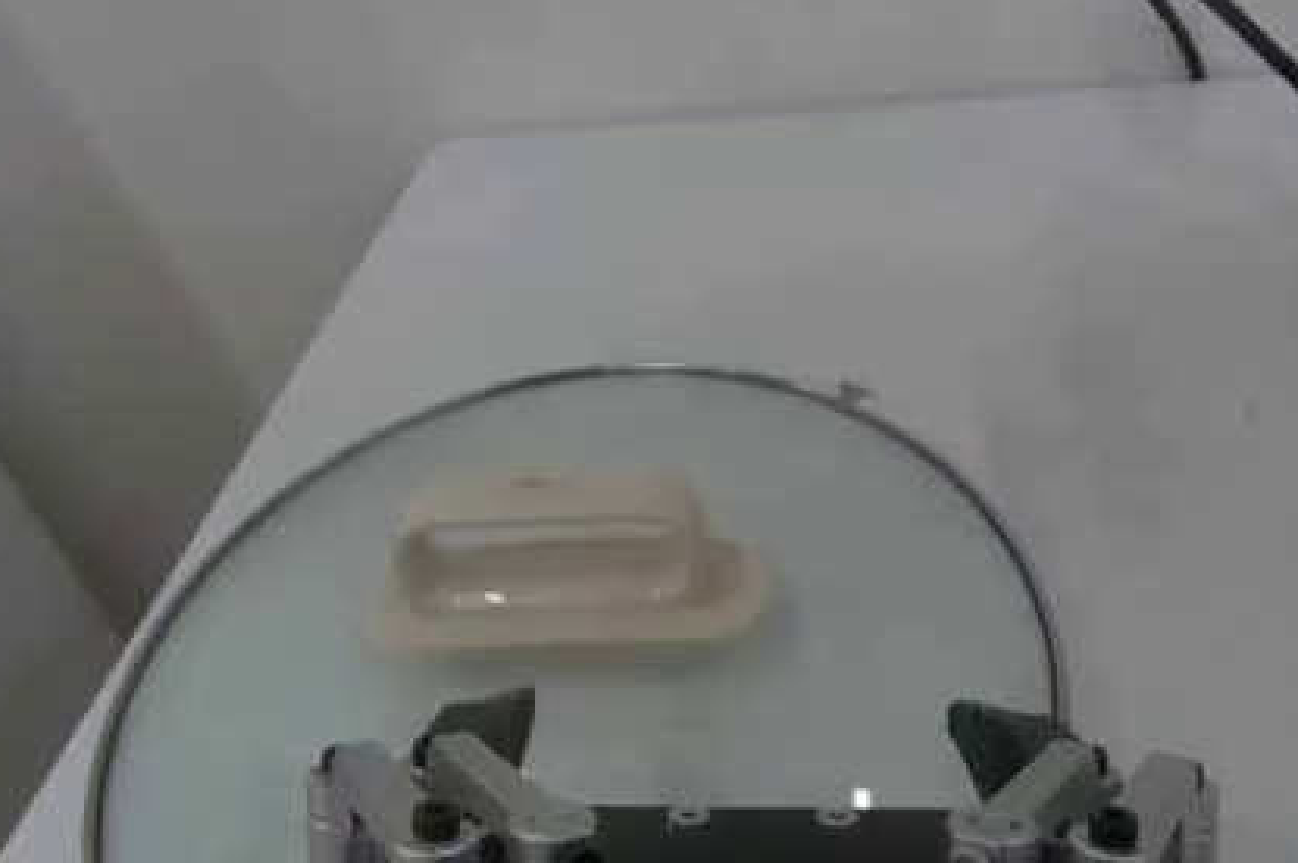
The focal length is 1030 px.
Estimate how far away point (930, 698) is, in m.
0.293
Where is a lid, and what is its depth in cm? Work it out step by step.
Position in the image: (786, 717)
Endpoints: (94, 834), (981, 499)
Apparent size = √((981 − 94)² + (834 − 499)²) = 948 px
Real size ≈ 28.6 cm
Depth = focal length × real size / apparent size = 1030 × 28.6 / 948 = 31.1 cm
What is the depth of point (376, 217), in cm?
66.4
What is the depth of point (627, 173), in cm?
56.3
